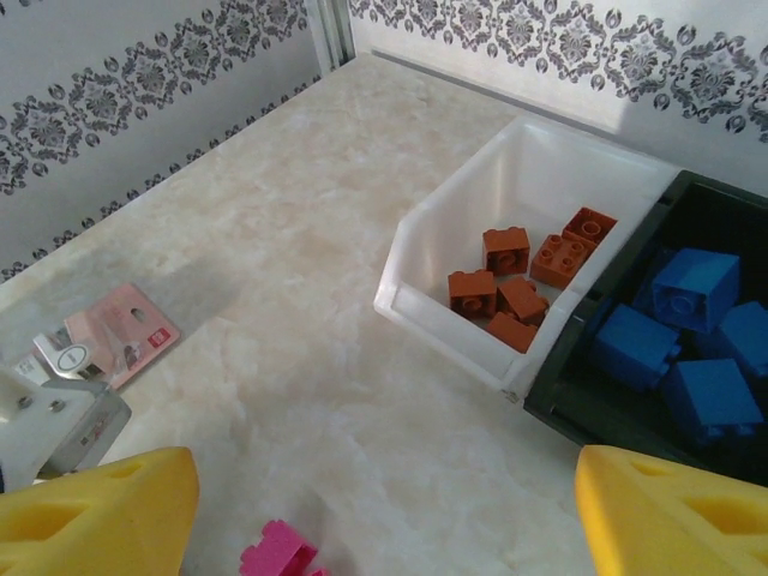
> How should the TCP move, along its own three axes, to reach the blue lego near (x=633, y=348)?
right 5.9 inches, down 3.1 inches, forward 6.7 inches
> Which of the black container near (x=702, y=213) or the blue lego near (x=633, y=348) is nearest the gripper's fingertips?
the blue lego
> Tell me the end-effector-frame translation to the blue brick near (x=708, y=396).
right 7.1 inches, down 3.6 inches, forward 5.5 inches
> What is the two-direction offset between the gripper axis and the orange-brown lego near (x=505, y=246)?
right 3.5 inches, down 1.8 inches
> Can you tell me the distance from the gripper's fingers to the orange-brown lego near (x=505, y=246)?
10.8 inches
